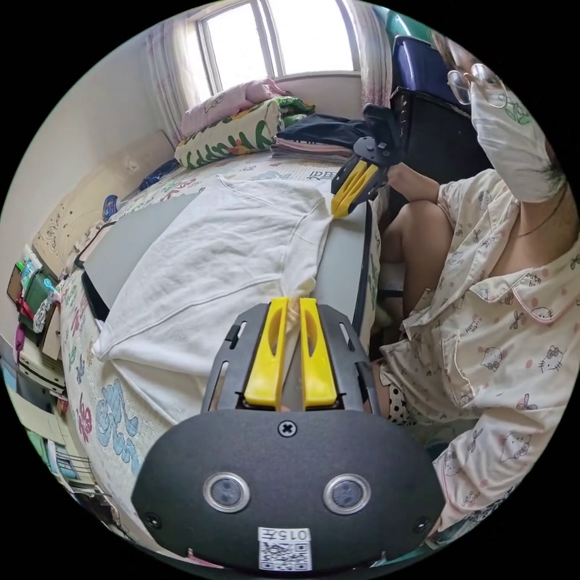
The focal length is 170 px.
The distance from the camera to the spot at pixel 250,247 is 329 mm.
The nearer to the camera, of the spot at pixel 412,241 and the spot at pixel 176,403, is the spot at pixel 176,403.
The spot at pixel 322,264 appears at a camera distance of 291 mm.
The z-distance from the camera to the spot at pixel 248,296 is 271 mm.
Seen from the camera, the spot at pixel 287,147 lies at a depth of 731 mm.
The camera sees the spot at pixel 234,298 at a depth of 273 mm.
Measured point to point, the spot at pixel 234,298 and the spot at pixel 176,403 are 204 mm apart.
